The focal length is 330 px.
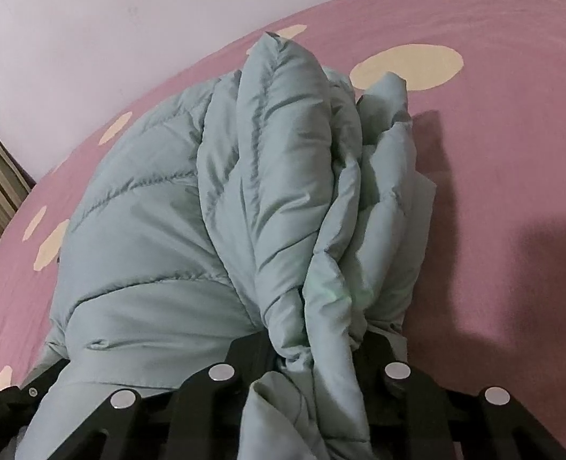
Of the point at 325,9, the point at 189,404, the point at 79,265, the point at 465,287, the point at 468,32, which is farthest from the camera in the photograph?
the point at 325,9

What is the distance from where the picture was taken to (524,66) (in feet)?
0.604

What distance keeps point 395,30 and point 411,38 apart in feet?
0.133

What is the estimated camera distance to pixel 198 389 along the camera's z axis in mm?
70

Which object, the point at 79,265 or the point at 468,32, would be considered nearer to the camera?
the point at 79,265

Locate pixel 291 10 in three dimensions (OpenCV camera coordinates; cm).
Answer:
(0.8, -46.5, 59.0)

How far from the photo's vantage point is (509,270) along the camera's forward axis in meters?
0.112

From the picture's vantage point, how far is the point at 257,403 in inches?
2.59

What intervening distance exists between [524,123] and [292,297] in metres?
0.175

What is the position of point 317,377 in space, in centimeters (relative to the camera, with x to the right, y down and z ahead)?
(0.8, 3.8, 7.9)

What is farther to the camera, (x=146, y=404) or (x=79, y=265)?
(x=79, y=265)

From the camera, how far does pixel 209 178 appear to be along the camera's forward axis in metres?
0.122

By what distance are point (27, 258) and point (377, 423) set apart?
2.049 feet

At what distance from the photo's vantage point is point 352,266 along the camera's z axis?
10.2 centimetres

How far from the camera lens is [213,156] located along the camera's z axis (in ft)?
0.412

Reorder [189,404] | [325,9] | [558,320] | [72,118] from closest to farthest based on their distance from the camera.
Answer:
[189,404]
[558,320]
[325,9]
[72,118]

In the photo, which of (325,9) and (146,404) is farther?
(325,9)

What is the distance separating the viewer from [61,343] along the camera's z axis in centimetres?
14.3

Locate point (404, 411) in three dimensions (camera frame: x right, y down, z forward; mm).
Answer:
(27, 41, 63)

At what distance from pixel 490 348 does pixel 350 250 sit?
6.6 centimetres

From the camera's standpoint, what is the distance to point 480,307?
0.359 ft

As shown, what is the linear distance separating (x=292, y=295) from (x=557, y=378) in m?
0.100

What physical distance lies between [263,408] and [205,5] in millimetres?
764
